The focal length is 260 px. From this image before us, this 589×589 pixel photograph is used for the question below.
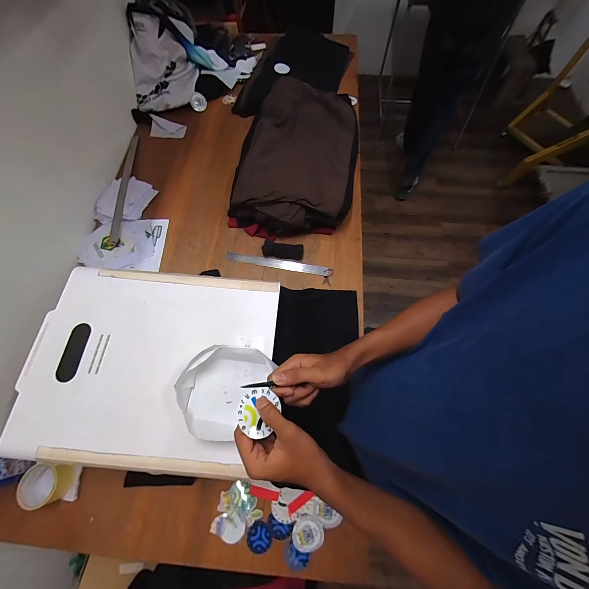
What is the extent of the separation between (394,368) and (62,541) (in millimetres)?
807

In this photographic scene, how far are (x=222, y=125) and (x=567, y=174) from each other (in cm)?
216.3

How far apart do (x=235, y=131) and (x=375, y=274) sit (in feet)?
3.692

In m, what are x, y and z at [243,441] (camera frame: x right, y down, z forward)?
(-0.063, 0.183, 0.320)

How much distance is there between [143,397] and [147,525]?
1.027 ft

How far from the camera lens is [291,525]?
57.1cm

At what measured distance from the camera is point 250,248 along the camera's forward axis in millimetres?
828

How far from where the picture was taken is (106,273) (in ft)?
2.009

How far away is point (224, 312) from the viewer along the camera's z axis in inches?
22.85

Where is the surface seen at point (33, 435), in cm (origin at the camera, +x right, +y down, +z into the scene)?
(-49.9, 26.9, 49.4)

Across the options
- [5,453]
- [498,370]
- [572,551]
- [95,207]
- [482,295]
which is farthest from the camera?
[95,207]

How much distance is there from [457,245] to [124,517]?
204.5cm

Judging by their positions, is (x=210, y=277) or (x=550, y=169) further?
(x=550, y=169)

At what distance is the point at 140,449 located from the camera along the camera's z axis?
48.5 cm

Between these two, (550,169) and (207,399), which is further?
(550,169)

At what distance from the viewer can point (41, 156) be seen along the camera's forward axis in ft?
2.574

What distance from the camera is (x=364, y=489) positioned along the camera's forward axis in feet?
1.071

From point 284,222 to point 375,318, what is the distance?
97.4cm

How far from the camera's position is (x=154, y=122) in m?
1.023

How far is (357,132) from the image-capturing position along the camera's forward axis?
3.111 feet

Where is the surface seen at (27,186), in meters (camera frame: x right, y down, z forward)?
(-0.783, -0.318, 0.757)

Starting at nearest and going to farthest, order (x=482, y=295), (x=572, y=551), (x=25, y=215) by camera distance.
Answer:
(x=572, y=551) < (x=482, y=295) < (x=25, y=215)

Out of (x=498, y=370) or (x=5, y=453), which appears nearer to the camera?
(x=498, y=370)
